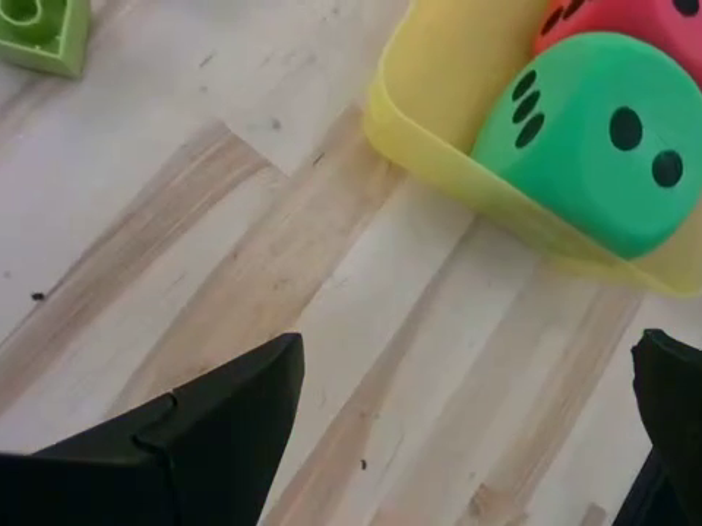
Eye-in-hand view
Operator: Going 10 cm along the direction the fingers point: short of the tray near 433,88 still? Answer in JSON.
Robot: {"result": true}
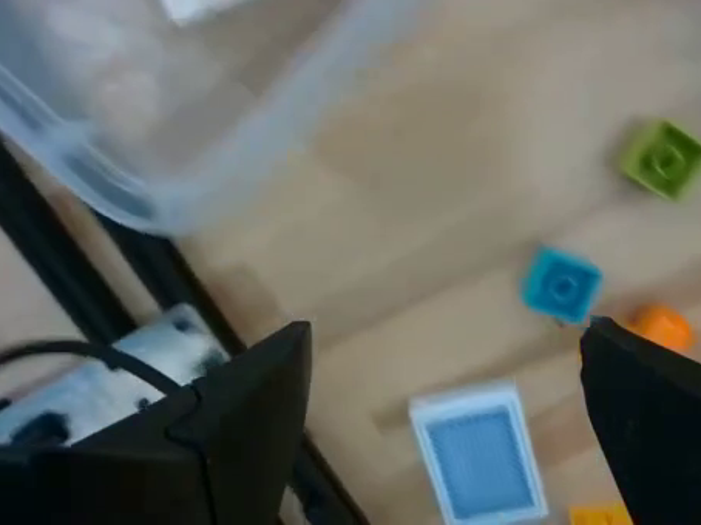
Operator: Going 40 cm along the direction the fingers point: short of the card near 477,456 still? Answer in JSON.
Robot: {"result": false}
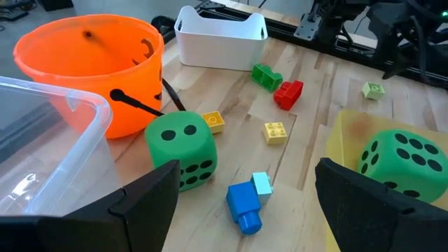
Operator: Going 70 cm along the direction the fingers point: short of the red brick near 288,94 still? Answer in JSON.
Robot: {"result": false}
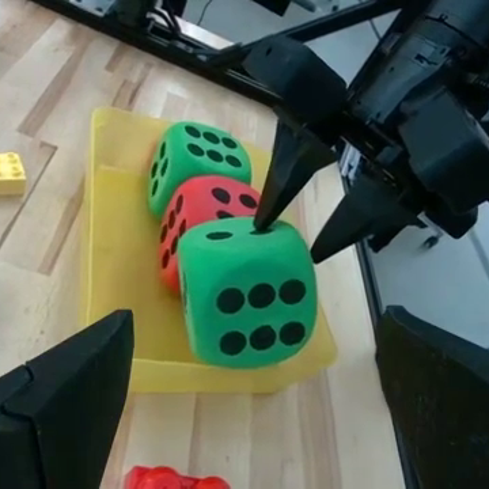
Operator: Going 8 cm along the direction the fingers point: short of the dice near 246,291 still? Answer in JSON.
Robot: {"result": true}
